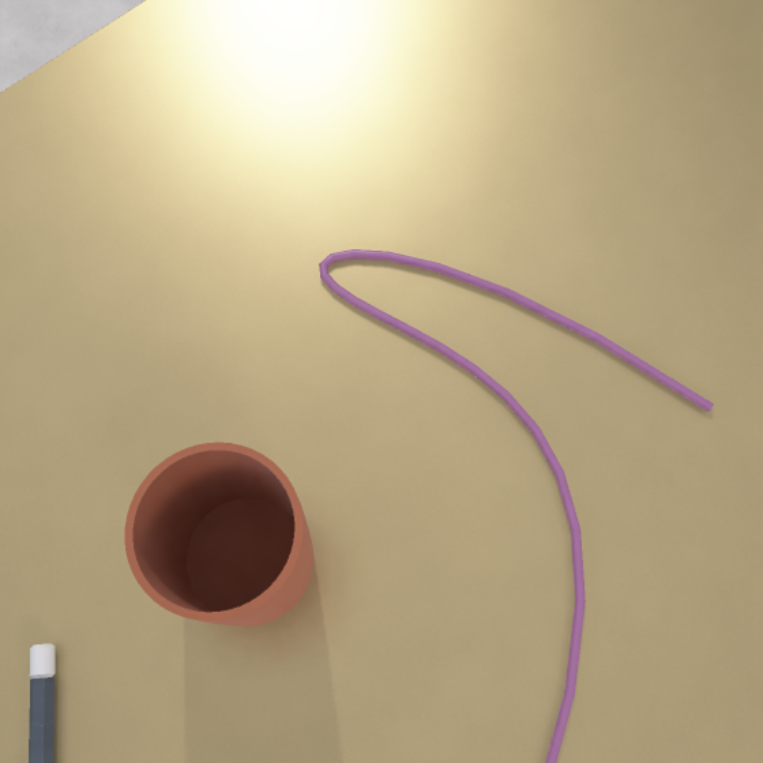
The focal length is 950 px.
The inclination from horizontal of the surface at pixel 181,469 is 89°.
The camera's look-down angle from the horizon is 73°.
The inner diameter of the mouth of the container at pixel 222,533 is 40 millimeters.
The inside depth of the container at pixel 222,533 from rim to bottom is 58 millimeters.
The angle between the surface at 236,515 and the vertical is 90°.
